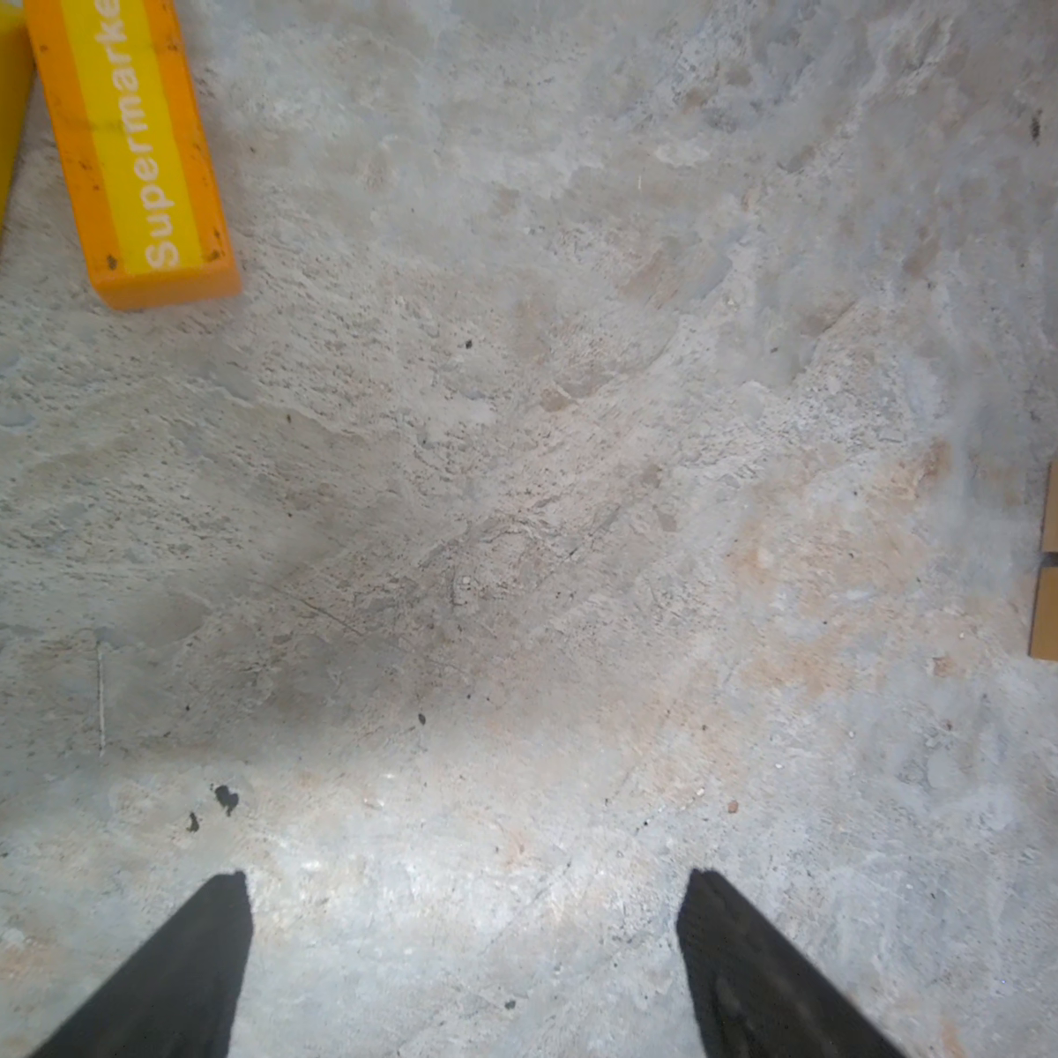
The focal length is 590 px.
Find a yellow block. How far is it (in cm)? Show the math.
Position in the image: (110, 46)
Edges: (62, 164), (202, 130)
Size in pixels = √((202 − 62)² + (164 − 130)²) = 144 px
Physical size ≈ 2.8 cm
Depth = focal length × physical size / size in pixels = 590 × 2.8 / 144 = 11.5 cm
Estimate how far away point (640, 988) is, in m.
0.169
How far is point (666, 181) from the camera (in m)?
0.168
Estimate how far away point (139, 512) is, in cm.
13.6
